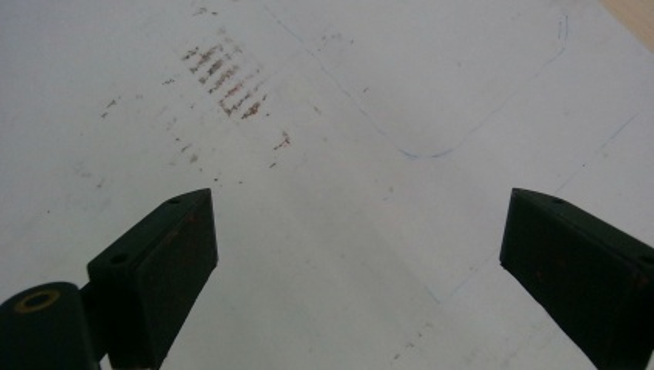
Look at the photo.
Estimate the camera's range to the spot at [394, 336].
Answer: ~22.4 centimetres
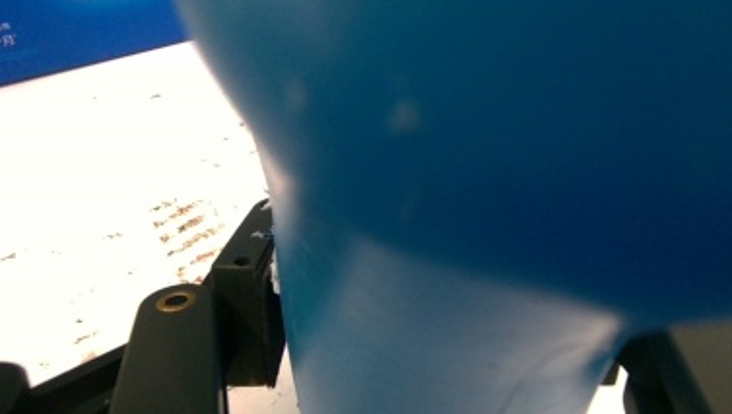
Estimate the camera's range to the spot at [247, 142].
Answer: ~25.7 centimetres
